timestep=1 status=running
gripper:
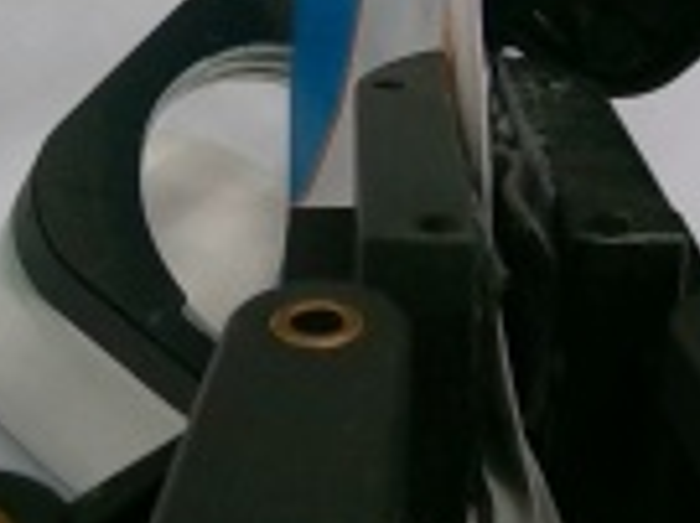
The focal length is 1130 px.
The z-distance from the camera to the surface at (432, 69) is 0.12 meters.
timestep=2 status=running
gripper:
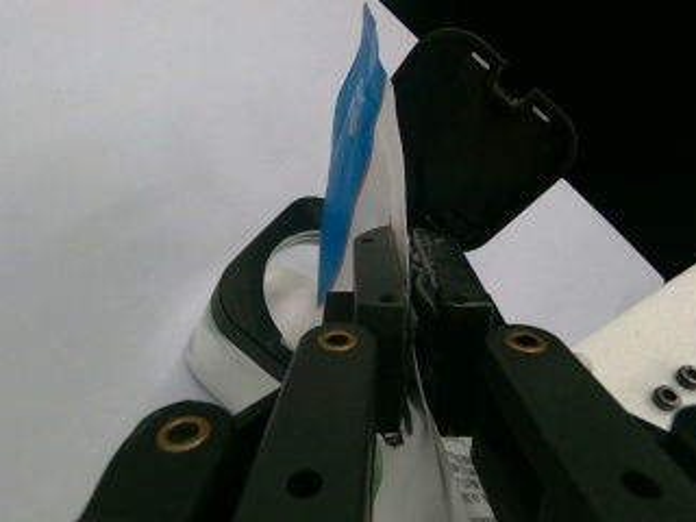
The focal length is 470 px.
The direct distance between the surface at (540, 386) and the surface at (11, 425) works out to 0.21 meters.
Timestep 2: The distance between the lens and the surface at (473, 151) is 0.18 meters.
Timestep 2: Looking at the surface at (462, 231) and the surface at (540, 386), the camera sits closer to the surface at (540, 386).
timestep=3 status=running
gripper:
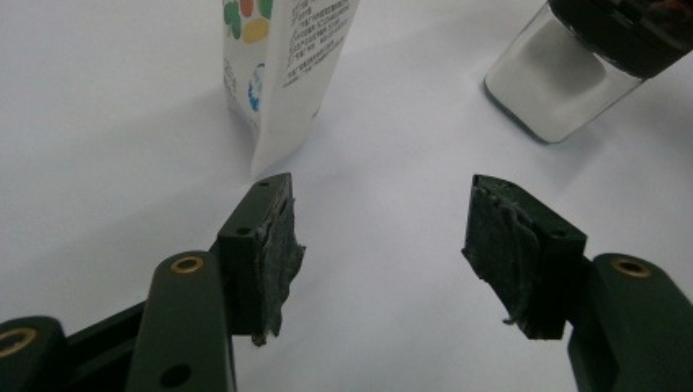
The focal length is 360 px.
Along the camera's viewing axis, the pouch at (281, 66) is 0.12 meters out.
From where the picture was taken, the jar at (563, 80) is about 0.21 meters away.
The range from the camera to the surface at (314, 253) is 0.16 meters.
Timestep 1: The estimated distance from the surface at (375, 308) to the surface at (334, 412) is 0.01 meters.
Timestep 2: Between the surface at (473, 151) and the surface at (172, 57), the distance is 0.23 meters.
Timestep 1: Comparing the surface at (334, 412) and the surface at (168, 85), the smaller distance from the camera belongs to the surface at (334, 412).
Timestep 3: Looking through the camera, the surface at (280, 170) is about 0.17 meters away.
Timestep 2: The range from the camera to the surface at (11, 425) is 0.19 meters.
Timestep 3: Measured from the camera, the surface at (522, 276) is 0.08 meters away.
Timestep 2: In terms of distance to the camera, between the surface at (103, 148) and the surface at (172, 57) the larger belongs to the surface at (172, 57).
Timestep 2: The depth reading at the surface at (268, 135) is 0.32 meters.
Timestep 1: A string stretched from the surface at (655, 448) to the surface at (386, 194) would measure 0.03 meters.
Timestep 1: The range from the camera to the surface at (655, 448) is 0.08 meters.
